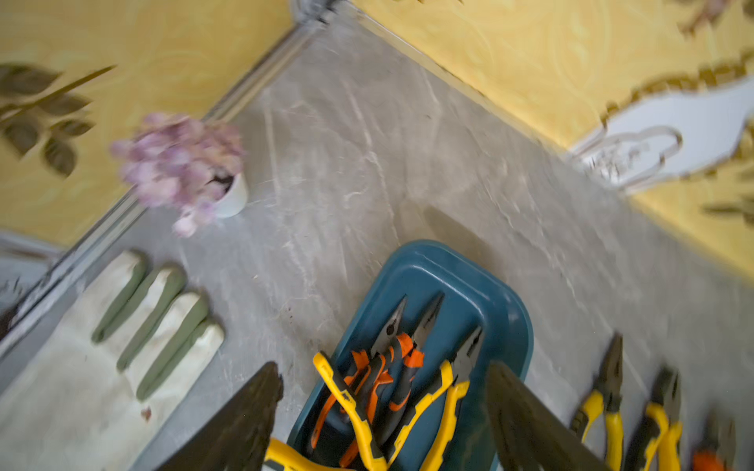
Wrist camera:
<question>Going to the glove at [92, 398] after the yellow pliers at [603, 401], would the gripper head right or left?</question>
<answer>Left</answer>
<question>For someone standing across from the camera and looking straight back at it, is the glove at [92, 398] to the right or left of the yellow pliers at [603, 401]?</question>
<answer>Right</answer>
